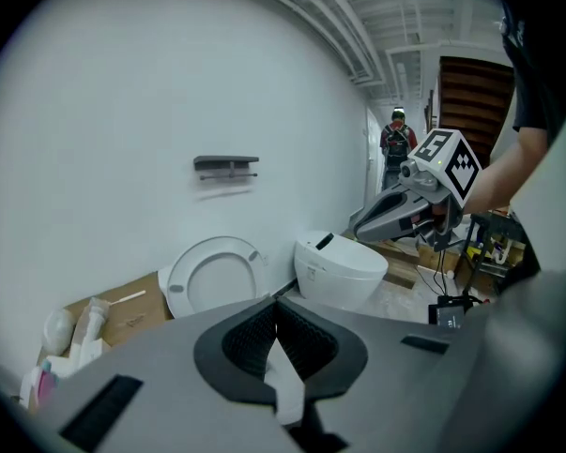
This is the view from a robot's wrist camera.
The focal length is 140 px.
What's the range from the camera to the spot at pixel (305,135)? Close to 102 cm.
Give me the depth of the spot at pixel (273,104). The depth is 75 cm.
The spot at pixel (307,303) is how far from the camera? I'd say 10 cm.
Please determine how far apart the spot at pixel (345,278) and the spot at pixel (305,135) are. It's about 110 cm.
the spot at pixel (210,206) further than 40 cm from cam Yes.
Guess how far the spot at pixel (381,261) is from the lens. Roughly 88 cm from the viewpoint.
